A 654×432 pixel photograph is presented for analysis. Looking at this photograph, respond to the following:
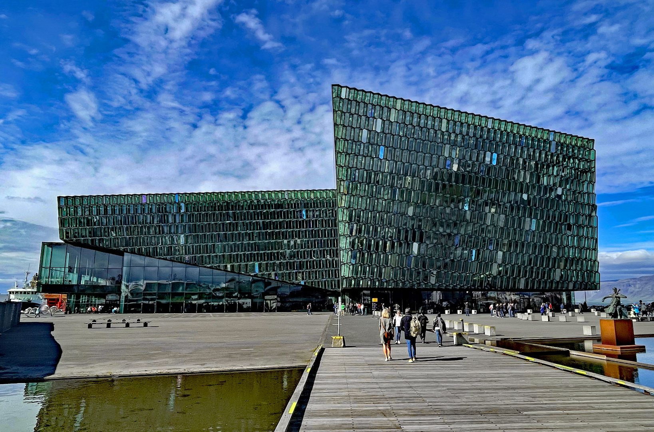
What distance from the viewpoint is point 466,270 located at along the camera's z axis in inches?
2965

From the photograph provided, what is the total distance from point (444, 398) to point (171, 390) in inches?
292

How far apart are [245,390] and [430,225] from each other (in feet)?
210

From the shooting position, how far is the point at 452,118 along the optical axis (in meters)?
76.5

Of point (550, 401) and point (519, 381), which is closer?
point (550, 401)

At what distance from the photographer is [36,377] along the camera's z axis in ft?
49.2

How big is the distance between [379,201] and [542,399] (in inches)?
2463

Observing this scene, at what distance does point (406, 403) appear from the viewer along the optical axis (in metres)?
9.84

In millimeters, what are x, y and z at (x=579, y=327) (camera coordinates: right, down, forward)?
(18950, 8334, 34938)

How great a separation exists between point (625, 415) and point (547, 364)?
652 cm

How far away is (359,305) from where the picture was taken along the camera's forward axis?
66.9 meters

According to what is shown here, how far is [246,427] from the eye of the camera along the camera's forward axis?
9531 millimetres

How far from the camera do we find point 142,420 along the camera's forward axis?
32.7 feet

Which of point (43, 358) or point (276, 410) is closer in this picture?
point (276, 410)

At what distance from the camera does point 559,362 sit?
16906 mm

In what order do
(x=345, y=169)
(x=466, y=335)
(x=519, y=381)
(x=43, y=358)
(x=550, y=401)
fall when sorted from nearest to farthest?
1. (x=550, y=401)
2. (x=519, y=381)
3. (x=43, y=358)
4. (x=466, y=335)
5. (x=345, y=169)

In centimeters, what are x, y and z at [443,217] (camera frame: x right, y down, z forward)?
(1867, 29, 7462)

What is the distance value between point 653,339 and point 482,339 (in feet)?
31.9

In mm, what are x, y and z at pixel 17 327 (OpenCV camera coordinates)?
(-25876, 9332, 38844)

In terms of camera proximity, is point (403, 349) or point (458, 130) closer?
point (403, 349)

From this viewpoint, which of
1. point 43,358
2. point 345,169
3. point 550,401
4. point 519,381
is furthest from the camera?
point 345,169

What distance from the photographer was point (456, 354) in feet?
59.3

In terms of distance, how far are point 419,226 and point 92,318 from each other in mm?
47712
